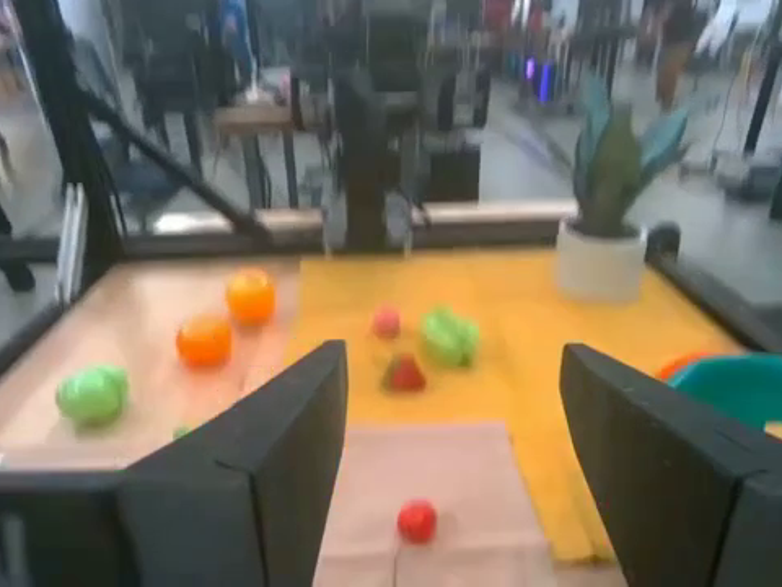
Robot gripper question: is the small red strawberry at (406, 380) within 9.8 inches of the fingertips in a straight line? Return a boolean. False
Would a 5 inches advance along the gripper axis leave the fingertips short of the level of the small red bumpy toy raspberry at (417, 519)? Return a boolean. True
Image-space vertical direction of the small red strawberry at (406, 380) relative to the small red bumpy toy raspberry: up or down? Up.
